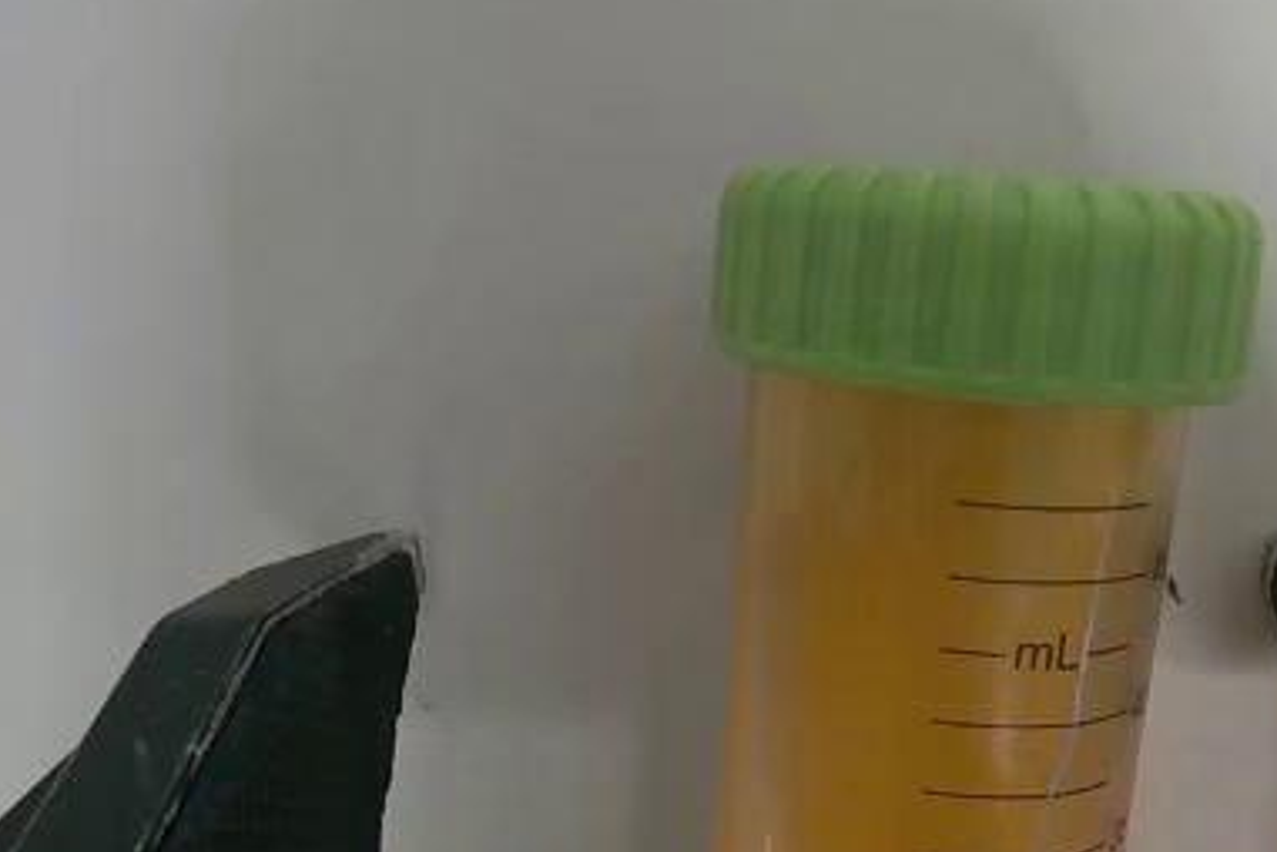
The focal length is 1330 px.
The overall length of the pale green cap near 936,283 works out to 3.4 cm.
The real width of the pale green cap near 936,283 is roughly 1.3 cm.
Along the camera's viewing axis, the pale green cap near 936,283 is 7.8 cm out.
